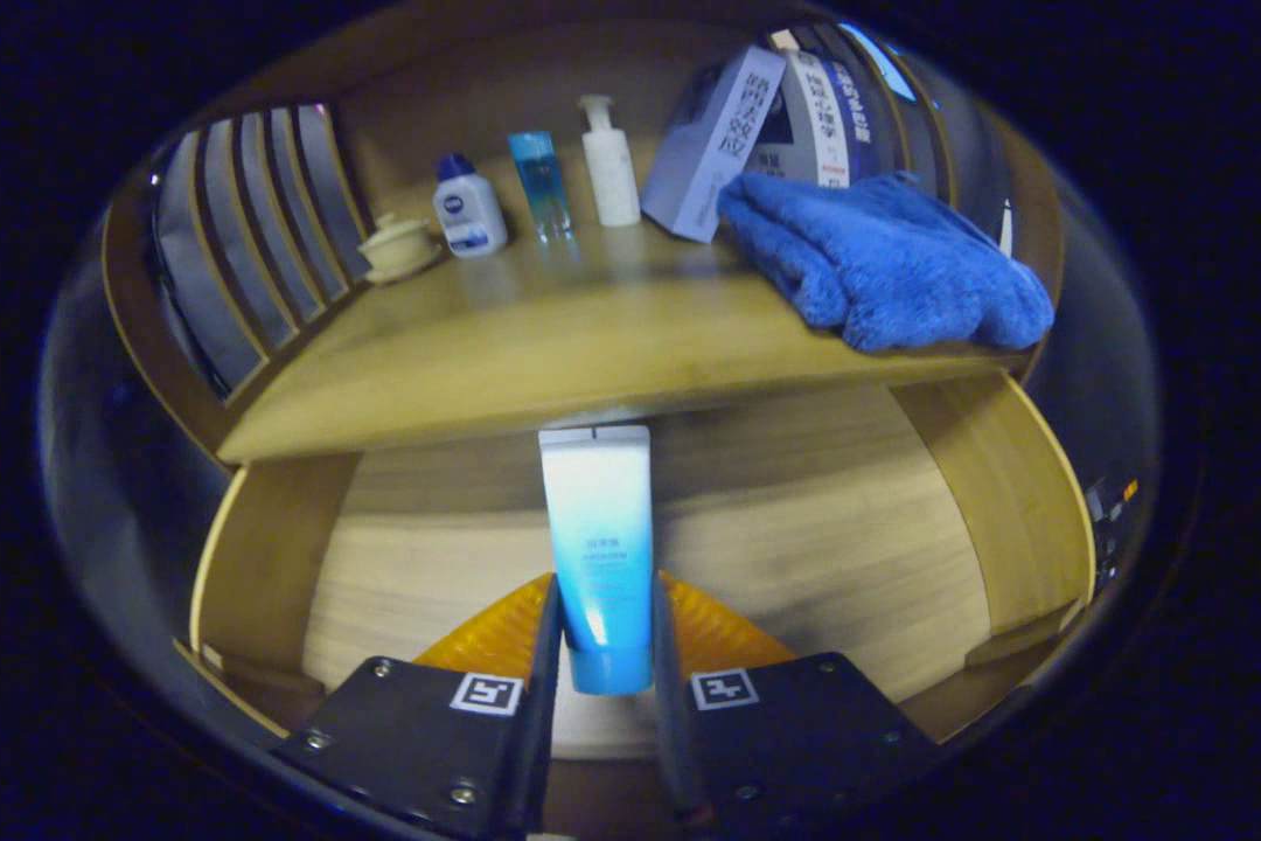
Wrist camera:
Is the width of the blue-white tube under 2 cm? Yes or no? no
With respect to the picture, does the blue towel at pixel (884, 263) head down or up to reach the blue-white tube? down
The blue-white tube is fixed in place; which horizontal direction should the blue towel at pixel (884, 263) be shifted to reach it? left
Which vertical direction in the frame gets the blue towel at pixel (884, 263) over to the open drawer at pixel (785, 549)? down
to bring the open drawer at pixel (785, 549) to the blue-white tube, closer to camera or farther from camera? closer
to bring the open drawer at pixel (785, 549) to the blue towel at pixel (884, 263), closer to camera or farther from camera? closer
